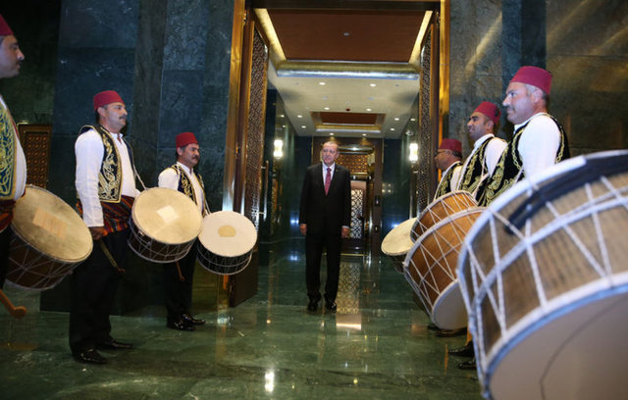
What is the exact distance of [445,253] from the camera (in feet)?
5.41

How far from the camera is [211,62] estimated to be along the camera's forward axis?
4430mm

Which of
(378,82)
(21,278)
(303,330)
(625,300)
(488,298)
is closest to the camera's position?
(625,300)

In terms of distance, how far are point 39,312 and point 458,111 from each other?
4.14 m

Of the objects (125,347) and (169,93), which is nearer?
(125,347)

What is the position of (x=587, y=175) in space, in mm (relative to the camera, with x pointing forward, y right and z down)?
(802, 490, -45)

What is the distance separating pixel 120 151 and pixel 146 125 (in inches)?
54.2

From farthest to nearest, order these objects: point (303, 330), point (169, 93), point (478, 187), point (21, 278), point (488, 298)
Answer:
point (169, 93) > point (303, 330) > point (478, 187) > point (21, 278) > point (488, 298)

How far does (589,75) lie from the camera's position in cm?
381

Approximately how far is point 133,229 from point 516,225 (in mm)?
2520

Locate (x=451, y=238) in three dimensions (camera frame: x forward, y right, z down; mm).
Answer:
(1668, 514, 145)

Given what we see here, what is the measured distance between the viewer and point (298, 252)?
12.2 metres

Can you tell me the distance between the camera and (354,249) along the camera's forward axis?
49.4ft

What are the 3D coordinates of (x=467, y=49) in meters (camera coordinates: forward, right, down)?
(4.37, 1.50, -1.47)

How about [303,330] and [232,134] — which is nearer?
[303,330]

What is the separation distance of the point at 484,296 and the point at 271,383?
5.35 ft

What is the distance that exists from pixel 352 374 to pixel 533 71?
1821mm

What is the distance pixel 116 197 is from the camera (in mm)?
2770

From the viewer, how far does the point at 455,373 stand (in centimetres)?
252

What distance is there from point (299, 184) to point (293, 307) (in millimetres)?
10119

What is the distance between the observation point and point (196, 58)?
4.47 m

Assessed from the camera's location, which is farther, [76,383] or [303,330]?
[303,330]

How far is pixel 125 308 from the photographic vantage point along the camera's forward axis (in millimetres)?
3832
